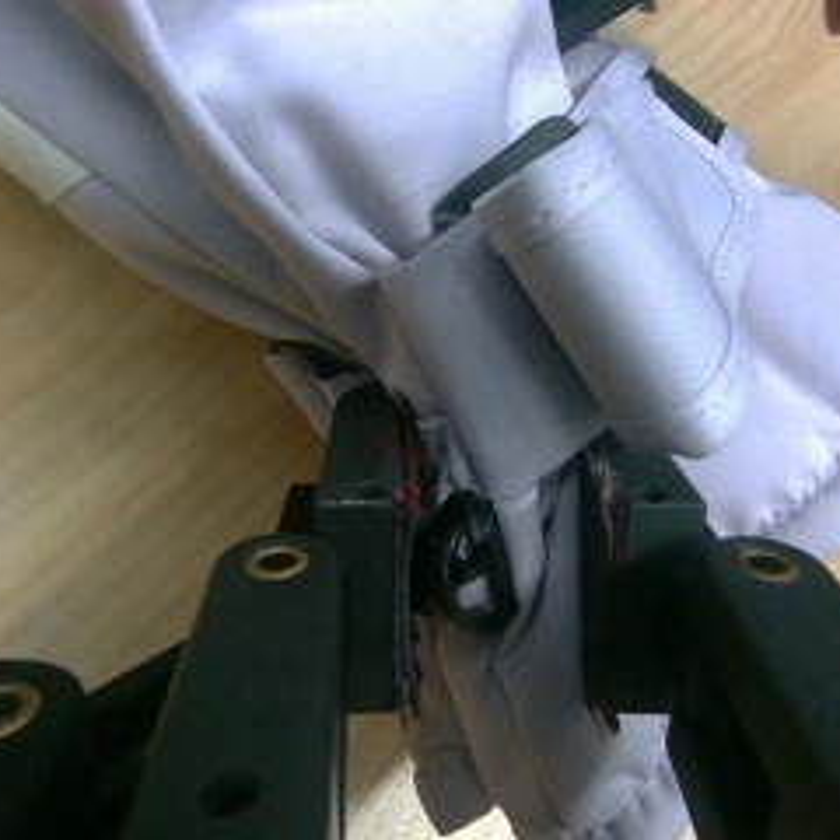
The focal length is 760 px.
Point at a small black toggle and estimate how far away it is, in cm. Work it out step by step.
Location: (470, 565)
Endpoints: (465, 491), (465, 624)
Apparent size = 624 − 491 = 133 px
Actual size ≈ 1.6 cm
Depth = focal length × actual size / apparent size = 760 × 1.6 / 133 = 9.1 cm
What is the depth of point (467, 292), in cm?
8.3
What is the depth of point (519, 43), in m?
0.091
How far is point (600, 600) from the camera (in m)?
0.083
